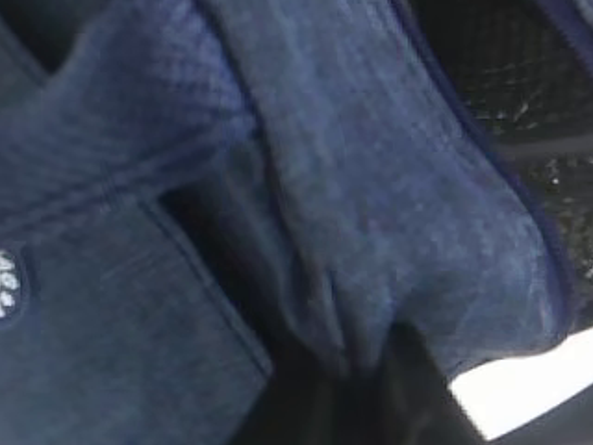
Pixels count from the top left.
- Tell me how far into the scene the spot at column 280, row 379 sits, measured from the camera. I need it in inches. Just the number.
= 4.0
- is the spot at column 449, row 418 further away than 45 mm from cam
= yes
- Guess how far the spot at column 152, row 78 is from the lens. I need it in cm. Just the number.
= 9.2
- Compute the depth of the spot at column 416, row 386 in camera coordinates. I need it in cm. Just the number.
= 9.9
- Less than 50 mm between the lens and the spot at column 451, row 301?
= no
